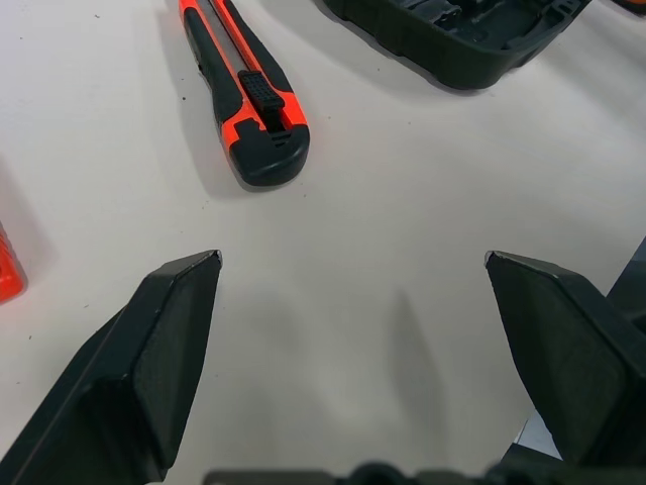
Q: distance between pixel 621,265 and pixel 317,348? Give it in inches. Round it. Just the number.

6

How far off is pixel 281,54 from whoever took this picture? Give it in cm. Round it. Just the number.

19

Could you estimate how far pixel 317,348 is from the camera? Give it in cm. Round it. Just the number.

12

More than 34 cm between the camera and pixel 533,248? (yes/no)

No

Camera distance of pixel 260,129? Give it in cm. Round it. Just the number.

16

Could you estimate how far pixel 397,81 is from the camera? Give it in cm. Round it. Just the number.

20

